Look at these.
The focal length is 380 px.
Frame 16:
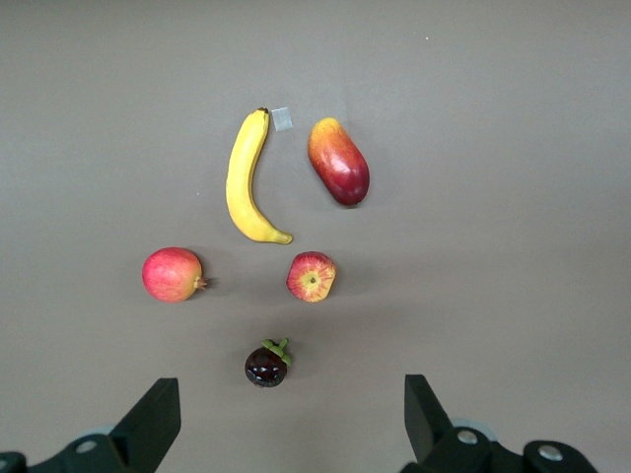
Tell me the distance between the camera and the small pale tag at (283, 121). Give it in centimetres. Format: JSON {"answer_cm": 54.0}
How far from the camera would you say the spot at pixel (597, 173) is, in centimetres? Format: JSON {"answer_cm": 54.4}
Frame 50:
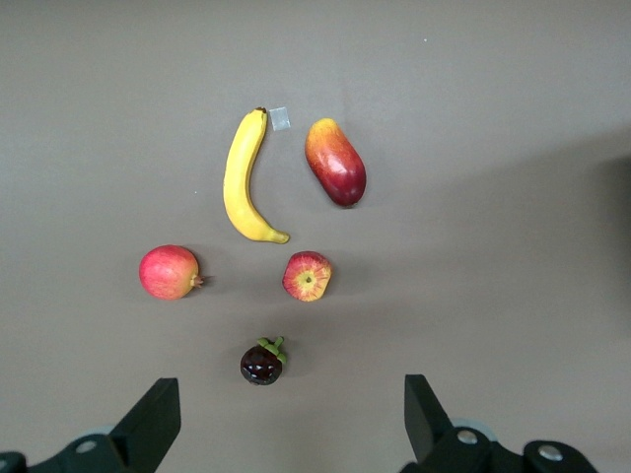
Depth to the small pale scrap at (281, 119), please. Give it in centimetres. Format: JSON {"answer_cm": 54.2}
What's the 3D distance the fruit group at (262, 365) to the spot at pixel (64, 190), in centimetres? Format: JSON {"answer_cm": 38.8}
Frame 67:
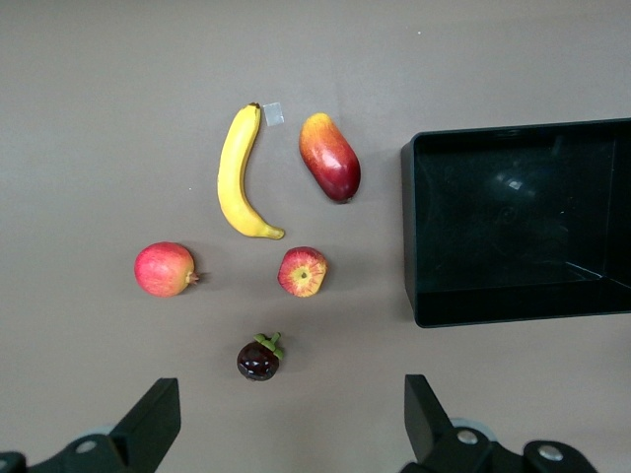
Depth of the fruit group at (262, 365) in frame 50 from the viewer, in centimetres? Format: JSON {"answer_cm": 54.7}
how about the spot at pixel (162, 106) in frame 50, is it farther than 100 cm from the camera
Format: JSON {"answer": false}
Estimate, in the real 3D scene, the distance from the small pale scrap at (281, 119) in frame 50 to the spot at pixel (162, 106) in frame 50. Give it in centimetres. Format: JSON {"answer_cm": 17.1}
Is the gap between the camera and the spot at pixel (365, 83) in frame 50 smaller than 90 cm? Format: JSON {"answer": true}
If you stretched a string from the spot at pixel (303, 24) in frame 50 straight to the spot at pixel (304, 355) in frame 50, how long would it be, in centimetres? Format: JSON {"answer_cm": 48.1}
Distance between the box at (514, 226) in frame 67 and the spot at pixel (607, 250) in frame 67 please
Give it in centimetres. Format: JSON {"answer_cm": 14.4}
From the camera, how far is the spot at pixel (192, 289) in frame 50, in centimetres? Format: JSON {"answer_cm": 58.1}
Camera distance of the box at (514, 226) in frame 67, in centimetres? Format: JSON {"answer_cm": 56.2}
